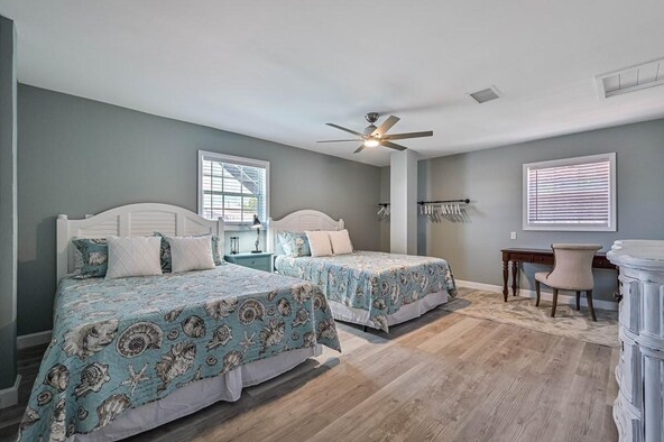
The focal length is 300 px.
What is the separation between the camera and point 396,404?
2.01m

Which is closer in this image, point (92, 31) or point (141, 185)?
point (92, 31)

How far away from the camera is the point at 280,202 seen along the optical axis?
5.08 metres

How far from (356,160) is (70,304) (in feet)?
17.4

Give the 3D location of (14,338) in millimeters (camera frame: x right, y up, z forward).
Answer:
(-2336, -865, 2224)

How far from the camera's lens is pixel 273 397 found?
6.92 ft

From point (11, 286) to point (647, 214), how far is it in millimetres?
6640

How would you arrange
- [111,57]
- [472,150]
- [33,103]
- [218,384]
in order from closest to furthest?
1. [218,384]
2. [111,57]
3. [33,103]
4. [472,150]

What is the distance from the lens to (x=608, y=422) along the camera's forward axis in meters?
1.78

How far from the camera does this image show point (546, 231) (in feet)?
15.1

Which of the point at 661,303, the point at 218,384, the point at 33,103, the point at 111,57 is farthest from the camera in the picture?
the point at 33,103

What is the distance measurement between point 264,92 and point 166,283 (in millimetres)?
2073

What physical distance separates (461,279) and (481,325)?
87.7 inches

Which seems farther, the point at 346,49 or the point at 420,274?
the point at 420,274

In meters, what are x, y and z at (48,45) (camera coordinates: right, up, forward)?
(-2.19, 1.36, 2.38)

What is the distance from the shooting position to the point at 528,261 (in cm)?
432

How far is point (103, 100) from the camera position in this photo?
340 centimetres

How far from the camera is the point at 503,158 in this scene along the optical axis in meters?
5.11

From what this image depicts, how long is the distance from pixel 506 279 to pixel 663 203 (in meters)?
2.06

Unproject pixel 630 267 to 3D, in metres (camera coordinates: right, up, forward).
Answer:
(1.21, -0.19, 1.18)

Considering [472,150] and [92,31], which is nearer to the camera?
[92,31]

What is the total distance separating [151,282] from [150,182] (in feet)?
5.32

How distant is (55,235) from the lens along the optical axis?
10.3ft
